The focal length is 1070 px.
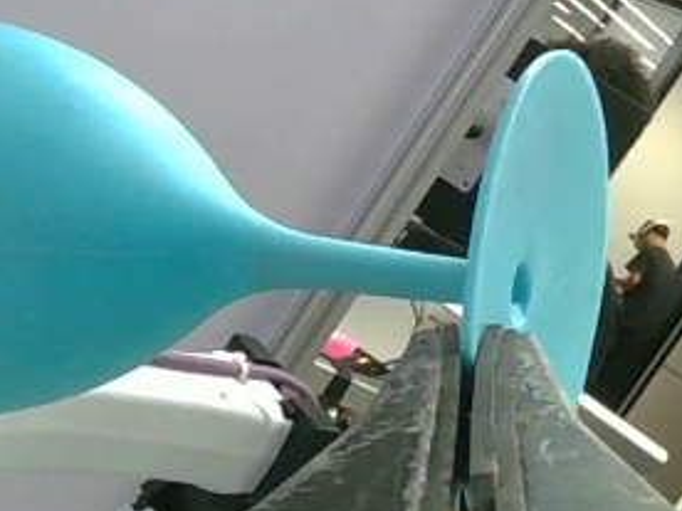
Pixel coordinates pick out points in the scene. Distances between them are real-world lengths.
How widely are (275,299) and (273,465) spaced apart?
0.338 m

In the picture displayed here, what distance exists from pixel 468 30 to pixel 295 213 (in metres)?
0.204

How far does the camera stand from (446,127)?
86.5 centimetres

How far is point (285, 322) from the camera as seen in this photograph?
36.12 inches

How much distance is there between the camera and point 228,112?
816 mm

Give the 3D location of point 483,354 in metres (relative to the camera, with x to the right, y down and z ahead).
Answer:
(0.017, 0.012, 0.127)

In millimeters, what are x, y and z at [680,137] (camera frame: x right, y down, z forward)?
(1638, -570, 4934)

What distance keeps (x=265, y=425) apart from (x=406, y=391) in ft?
1.485

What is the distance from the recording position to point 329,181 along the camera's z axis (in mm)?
869

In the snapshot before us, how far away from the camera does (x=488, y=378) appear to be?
0.118 meters

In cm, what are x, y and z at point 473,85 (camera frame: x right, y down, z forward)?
(10.9, -13.9, 85.5)

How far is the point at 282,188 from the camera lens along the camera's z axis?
0.859 m

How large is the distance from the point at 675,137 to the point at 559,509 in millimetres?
5156

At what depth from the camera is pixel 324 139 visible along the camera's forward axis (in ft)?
2.797

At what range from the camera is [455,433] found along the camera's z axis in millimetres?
107

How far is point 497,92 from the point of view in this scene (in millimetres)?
893
